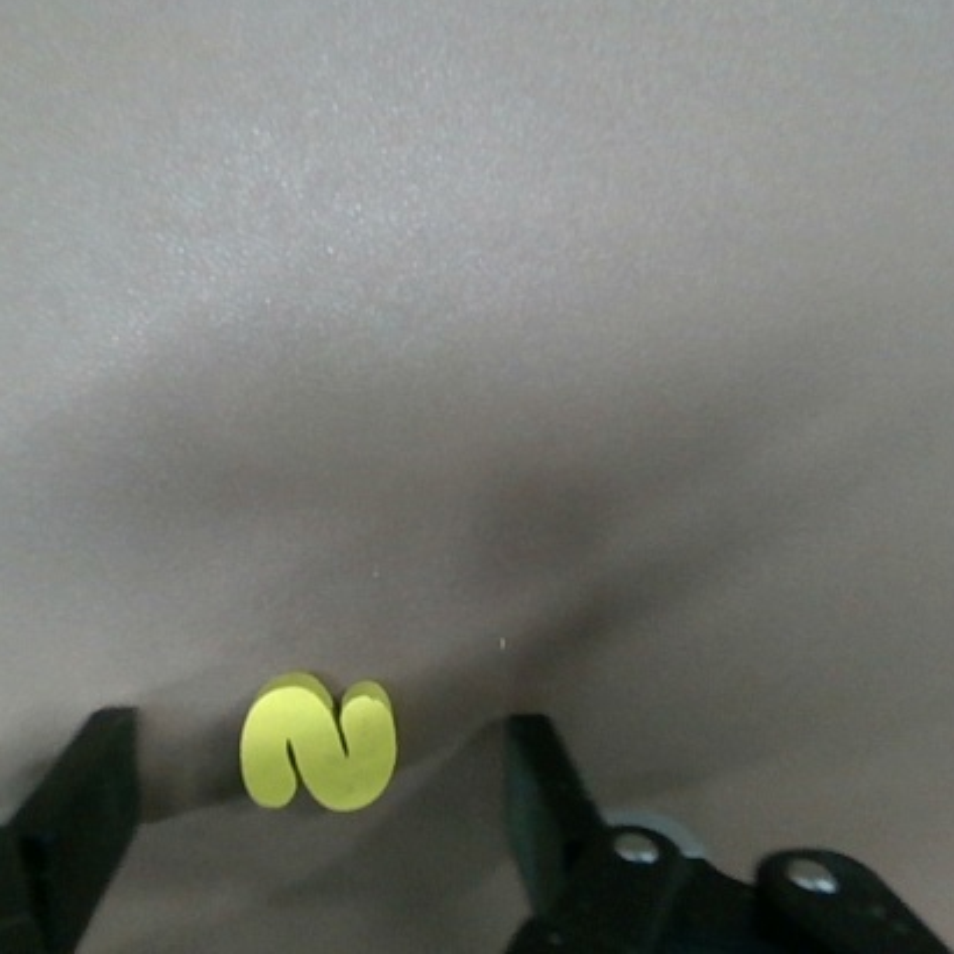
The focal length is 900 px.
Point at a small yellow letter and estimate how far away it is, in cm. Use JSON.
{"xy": [347, 757], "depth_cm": 14.6}
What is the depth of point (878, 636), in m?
0.15
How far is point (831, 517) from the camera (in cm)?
14.7
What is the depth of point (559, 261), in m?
0.14
